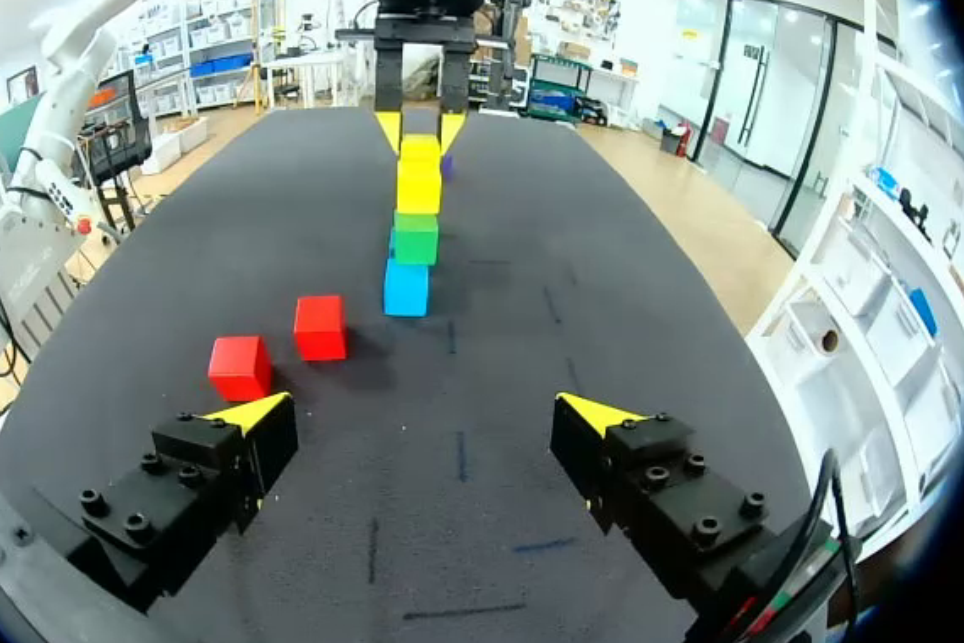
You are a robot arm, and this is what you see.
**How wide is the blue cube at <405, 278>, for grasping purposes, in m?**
~0.030 m

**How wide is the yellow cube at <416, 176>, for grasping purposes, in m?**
~0.030 m

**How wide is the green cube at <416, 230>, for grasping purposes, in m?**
~0.029 m

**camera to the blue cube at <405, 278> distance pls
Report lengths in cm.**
~24.7 cm

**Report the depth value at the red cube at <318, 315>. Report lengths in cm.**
~21.4 cm

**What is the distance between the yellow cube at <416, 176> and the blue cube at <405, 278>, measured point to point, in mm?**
~70 mm

